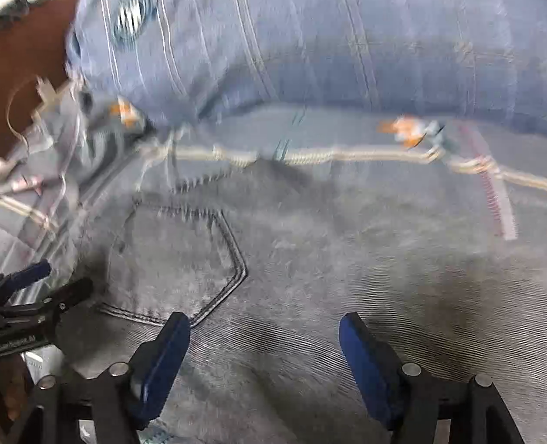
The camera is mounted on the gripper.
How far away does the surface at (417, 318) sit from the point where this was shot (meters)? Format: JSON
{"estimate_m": 0.12}
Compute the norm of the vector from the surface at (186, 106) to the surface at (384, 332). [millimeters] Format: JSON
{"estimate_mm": 442}
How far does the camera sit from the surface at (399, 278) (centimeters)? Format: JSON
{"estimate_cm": 13}
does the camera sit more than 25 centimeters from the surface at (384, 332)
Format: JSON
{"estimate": false}
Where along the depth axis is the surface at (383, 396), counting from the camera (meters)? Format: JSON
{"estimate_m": 0.06}
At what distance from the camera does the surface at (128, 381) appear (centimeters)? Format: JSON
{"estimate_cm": 6}
